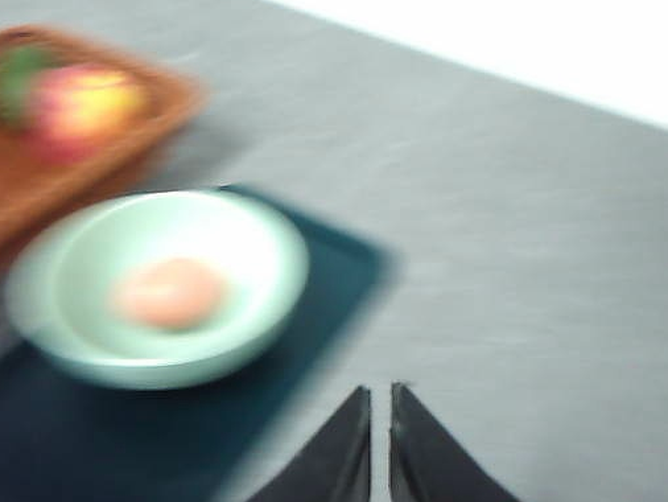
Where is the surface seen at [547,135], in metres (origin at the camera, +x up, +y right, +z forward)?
(0.117, 0.216, 0.594)

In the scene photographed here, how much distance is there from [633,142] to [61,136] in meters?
0.523

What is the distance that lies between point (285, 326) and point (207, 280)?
5.7 cm

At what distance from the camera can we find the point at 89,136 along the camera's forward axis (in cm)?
43.6

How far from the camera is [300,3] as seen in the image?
75.3cm

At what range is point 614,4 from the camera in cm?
57.8

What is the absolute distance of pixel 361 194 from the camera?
49.8 centimetres

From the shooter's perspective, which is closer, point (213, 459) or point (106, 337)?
point (213, 459)

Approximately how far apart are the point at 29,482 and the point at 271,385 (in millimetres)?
127

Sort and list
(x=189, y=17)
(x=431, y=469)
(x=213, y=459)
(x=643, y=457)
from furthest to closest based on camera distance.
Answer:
(x=189, y=17), (x=643, y=457), (x=213, y=459), (x=431, y=469)

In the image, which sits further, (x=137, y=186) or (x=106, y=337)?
(x=137, y=186)

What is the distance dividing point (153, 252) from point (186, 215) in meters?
0.032

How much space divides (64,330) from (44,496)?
0.087 metres

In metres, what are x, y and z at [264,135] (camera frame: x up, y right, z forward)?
(0.105, -0.062, 0.549)

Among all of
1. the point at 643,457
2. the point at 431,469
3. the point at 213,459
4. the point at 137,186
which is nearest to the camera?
the point at 431,469

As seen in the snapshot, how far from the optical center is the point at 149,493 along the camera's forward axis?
30.3 centimetres

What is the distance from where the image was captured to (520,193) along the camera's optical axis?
20.40 inches

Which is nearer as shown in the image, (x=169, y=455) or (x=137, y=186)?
(x=169, y=455)

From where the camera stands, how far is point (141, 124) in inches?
18.17

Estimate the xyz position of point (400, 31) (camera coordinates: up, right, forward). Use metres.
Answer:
(0.260, 0.079, 0.708)

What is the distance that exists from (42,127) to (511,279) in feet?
1.158

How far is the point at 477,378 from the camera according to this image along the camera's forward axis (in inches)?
14.63

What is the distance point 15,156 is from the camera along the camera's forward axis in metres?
0.479
